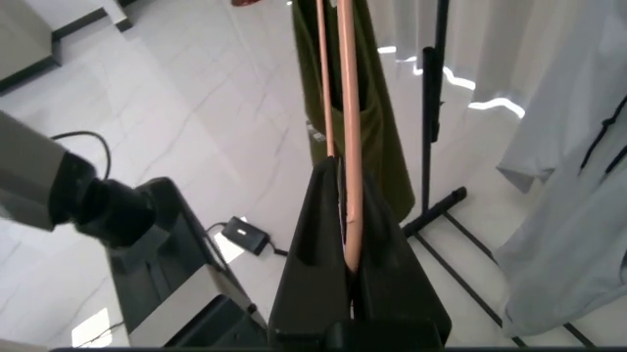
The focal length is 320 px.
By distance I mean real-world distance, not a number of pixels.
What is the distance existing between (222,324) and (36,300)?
179.8cm

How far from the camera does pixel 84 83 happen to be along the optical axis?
2815 millimetres

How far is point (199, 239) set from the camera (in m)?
0.453

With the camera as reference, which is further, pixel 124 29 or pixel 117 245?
pixel 124 29

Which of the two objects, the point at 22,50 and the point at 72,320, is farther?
the point at 22,50

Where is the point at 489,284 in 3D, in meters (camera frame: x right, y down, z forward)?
(0.589, 0.362, 1.047)

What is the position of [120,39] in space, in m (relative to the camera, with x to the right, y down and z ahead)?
(-1.910, -1.353, 3.141)

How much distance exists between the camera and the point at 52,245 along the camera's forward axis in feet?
5.761

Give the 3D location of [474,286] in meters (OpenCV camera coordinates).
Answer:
(0.547, 0.373, 1.060)

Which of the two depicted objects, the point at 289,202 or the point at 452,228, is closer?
the point at 452,228

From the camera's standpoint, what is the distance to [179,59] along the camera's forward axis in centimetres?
253.9

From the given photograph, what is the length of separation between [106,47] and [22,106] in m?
0.932

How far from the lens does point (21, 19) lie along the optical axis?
3.012m

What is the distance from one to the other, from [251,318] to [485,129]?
4.469 ft

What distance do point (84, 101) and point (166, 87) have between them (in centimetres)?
85.5

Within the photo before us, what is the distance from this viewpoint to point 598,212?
380 mm

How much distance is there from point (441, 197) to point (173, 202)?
42.12 inches

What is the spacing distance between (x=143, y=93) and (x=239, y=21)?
961 mm

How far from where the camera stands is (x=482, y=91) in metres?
1.431

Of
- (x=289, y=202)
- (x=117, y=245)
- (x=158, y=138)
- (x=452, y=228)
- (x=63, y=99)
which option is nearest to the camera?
(x=117, y=245)

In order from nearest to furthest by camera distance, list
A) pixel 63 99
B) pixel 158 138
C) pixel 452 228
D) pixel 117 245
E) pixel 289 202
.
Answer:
pixel 117 245, pixel 452 228, pixel 289 202, pixel 158 138, pixel 63 99

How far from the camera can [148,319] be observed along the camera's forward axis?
1.334 feet

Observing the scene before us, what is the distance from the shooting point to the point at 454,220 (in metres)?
1.195
